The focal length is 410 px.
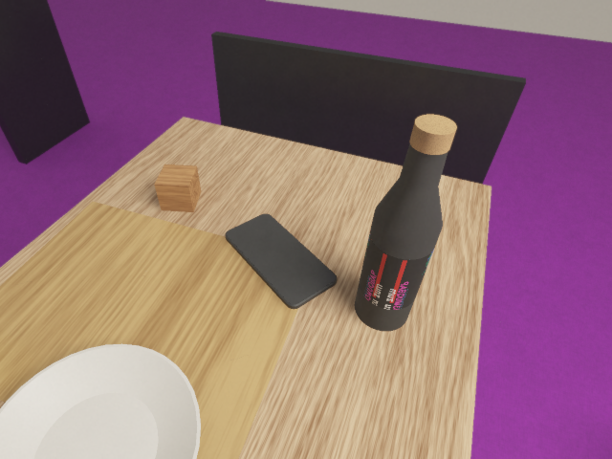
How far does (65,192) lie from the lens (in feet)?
6.677

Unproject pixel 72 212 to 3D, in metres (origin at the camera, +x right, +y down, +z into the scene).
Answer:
(-0.332, -0.024, 0.558)

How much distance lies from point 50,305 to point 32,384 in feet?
0.369

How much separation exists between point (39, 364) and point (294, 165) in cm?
43.8

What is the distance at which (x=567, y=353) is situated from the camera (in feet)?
4.989

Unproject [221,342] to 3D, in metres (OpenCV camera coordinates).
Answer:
(-0.089, 0.119, 0.424)

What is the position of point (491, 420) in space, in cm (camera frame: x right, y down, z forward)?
(58.4, 60.2, 132.8)

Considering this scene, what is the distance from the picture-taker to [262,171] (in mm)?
648

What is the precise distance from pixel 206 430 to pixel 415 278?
236 millimetres

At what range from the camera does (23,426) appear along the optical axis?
0.339 m

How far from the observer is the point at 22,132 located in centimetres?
212.0

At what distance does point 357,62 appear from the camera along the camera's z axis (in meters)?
0.743

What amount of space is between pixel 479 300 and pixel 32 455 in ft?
1.543

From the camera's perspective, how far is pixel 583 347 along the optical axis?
1542mm

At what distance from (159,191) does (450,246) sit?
396 millimetres

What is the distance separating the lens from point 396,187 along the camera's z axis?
347mm

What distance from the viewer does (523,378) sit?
1.440m

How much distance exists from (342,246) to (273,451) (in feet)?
0.862
